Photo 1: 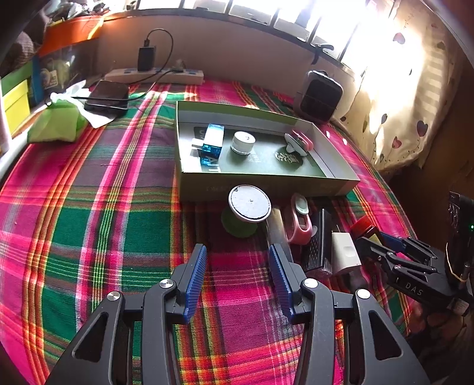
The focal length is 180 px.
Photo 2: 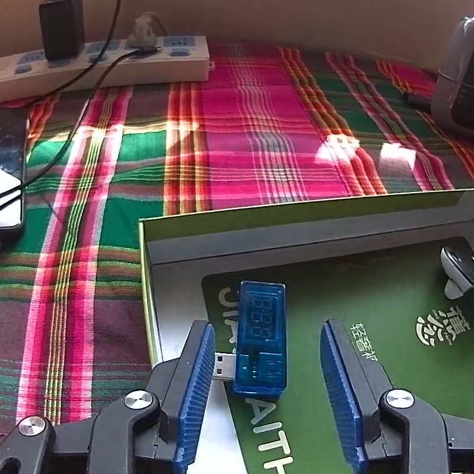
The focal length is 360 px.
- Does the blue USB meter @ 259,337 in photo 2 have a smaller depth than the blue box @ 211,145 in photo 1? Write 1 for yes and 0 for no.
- 1
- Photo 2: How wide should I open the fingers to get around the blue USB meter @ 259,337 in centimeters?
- 2.2 centimetres.
